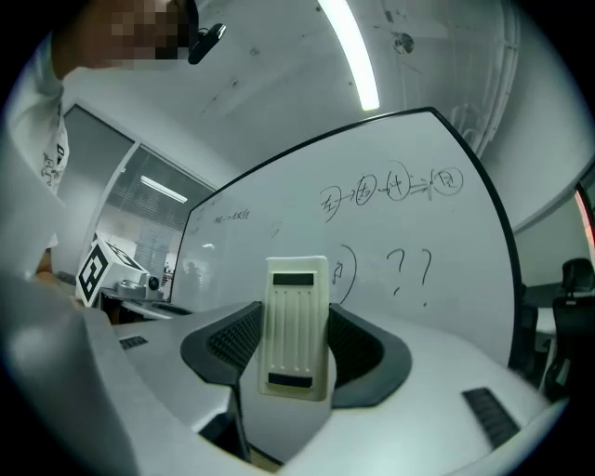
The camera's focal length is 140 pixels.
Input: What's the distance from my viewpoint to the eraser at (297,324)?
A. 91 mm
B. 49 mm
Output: A.
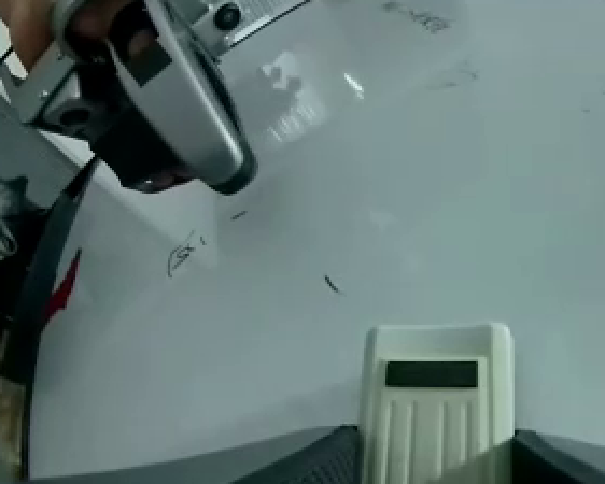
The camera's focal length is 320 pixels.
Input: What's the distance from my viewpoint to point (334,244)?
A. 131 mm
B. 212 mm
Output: B.
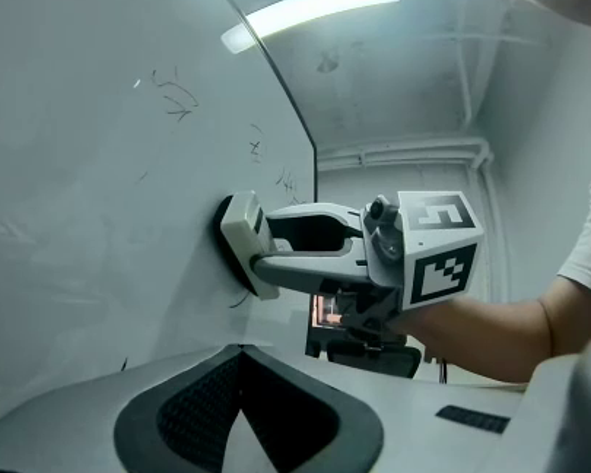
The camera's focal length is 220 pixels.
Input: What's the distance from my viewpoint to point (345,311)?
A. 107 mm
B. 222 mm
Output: B.
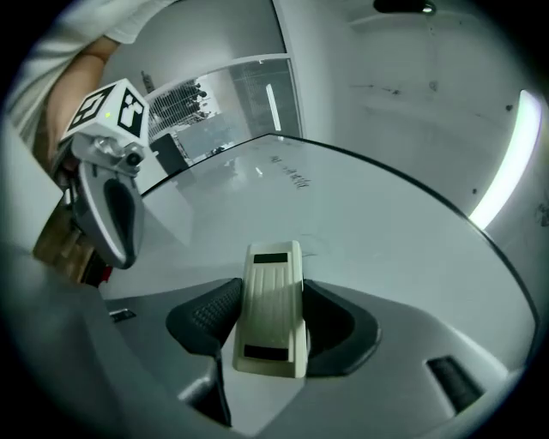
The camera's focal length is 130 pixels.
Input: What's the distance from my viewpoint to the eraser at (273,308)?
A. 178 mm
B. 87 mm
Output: B.
